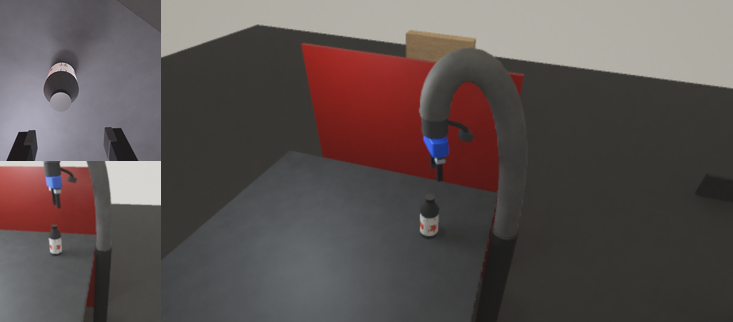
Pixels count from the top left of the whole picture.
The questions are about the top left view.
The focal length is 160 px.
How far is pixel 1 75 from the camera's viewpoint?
0.35 m

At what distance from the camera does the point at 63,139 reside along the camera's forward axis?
422mm

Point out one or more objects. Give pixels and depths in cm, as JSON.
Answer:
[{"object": "bottle", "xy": [61, 86], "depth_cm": 23.4}]

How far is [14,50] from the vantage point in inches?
13.45

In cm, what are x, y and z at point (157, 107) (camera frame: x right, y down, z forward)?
(20.3, 7.0, 42.1)

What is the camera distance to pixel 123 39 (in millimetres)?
360

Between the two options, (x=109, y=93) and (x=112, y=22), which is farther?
(x=109, y=93)

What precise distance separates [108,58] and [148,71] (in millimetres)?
104

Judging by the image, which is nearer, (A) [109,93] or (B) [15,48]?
(B) [15,48]

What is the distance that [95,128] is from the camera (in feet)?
1.39

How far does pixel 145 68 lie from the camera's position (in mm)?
386

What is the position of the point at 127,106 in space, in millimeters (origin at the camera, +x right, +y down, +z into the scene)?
(120, 68, 412)

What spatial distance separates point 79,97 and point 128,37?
0.18 meters

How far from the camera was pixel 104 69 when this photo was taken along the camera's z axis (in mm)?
376

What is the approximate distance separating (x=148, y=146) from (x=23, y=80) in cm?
39.0

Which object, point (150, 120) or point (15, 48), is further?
point (150, 120)

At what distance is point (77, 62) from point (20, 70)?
135 mm

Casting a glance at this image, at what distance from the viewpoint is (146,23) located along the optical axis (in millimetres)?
354
